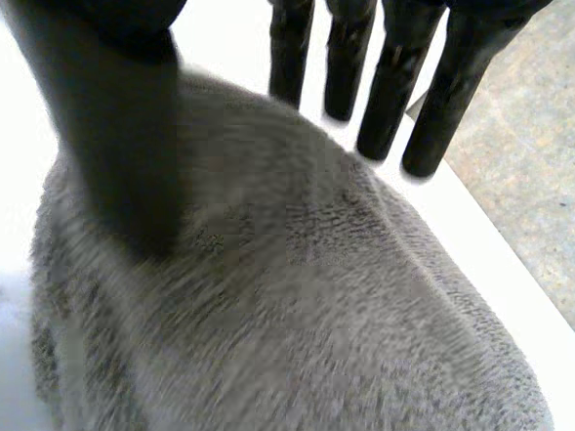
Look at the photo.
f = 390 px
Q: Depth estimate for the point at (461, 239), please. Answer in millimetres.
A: Roughly 489 mm.
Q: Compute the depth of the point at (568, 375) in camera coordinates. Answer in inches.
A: Depth: 16.4 in.
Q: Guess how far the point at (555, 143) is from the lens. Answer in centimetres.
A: Roughly 62.6 cm from the viewpoint.
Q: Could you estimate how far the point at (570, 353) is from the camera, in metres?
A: It's about 0.476 m away.
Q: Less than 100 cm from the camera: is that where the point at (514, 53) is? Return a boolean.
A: True
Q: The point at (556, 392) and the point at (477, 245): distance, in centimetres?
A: It comes to 20.0 cm.
